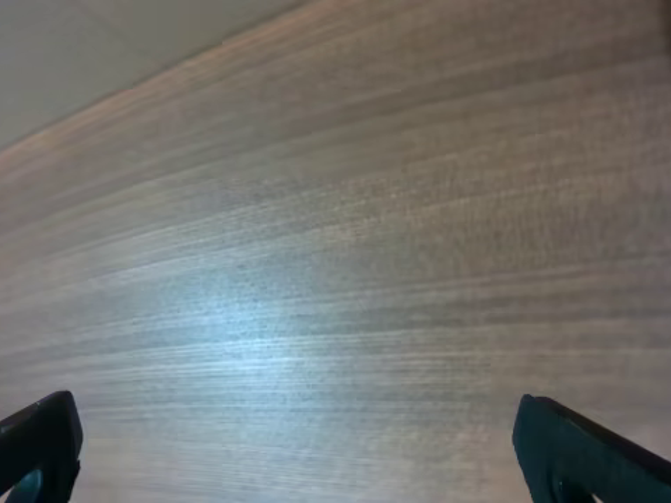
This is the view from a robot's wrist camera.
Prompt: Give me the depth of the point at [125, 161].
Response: 38 cm

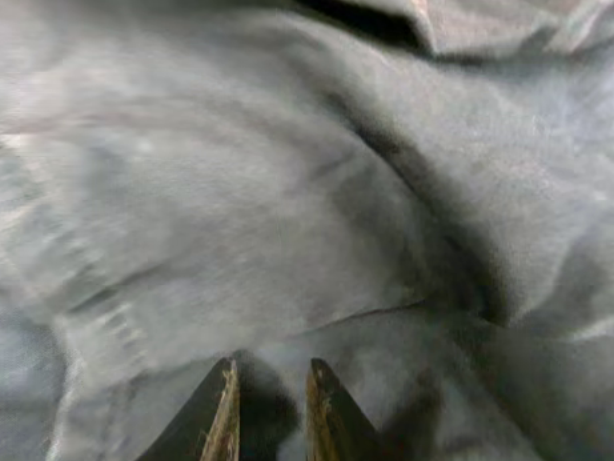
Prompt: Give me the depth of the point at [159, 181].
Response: 12 cm

